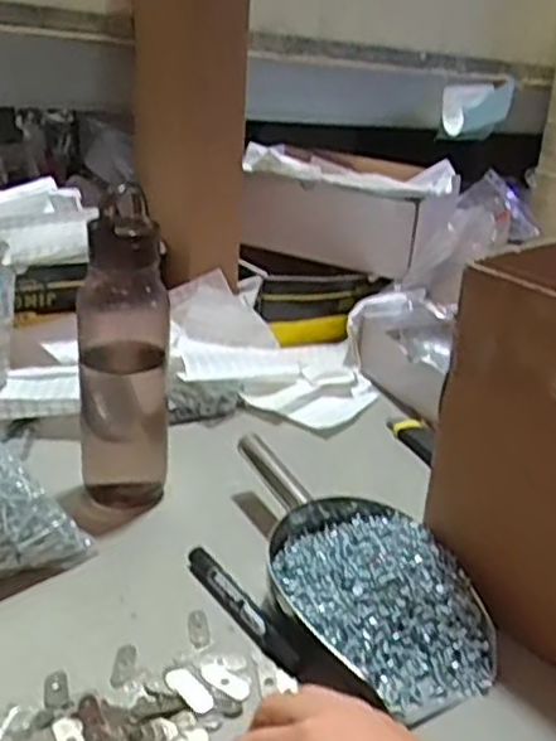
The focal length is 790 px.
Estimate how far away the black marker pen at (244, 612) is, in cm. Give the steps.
Opposite edges: (190, 551), (299, 671)
Actual span across the line of sight ~ 11.0 cm
Span in pixels = sqrt((299 - 190)**2 + (671 - 551)**2) = 162 px
Depth = focal length * actual span / span in pixels = 790 * 11.0 / 162 = 53.6 cm
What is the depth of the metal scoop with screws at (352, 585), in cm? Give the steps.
Opposite edges: (249, 433), (422, 722)
Actual span across the line of sight ~ 24.7 cm
Span in pixels = sqrt((422 - 249)**2 + (722 - 433)**2) = 337 px
Depth = focal length * actual span / span in pixels = 790 * 24.7 / 337 = 57.9 cm
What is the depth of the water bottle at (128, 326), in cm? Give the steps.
Opposite edges: (122, 184), (122, 509)
Actual span across the line of sight ~ 24.9 cm
Span in pixels = 509 - 184 = 325 px
Depth = focal length * actual span / span in pixels = 790 * 24.9 / 325 = 60.5 cm
